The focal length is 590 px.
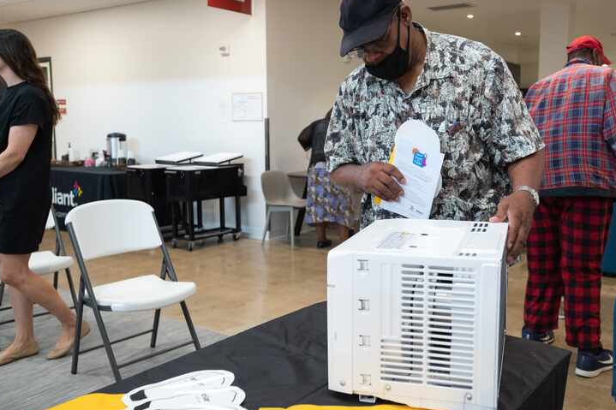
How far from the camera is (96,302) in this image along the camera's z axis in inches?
101

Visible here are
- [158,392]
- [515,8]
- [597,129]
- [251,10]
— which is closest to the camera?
[158,392]

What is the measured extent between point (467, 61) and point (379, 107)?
24cm

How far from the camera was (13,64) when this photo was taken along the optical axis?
9.19 ft

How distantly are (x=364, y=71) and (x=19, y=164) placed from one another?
6.48 ft

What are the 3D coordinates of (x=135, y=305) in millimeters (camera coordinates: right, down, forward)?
(-735, 428, 2515)

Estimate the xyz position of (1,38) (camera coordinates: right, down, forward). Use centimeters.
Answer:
(-146, -79, 280)

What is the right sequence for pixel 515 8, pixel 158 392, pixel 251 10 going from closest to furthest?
pixel 158 392 < pixel 251 10 < pixel 515 8

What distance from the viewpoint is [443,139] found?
1.40 metres

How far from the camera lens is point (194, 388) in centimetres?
109

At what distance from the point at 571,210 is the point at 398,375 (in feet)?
7.14

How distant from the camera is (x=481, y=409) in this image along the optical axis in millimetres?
976

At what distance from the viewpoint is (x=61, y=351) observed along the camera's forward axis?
3082mm

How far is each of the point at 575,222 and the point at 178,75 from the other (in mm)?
5184

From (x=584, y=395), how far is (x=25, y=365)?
272 cm

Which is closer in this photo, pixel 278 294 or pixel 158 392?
pixel 158 392

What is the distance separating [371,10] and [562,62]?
663cm

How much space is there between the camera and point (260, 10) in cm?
614

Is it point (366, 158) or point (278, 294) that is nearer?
point (366, 158)

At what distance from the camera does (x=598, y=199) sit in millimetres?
2778

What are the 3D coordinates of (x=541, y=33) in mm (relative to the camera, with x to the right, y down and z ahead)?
(2899, -2124, 7221)

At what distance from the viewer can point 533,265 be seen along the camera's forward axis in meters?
3.02

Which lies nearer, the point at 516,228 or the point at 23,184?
the point at 516,228
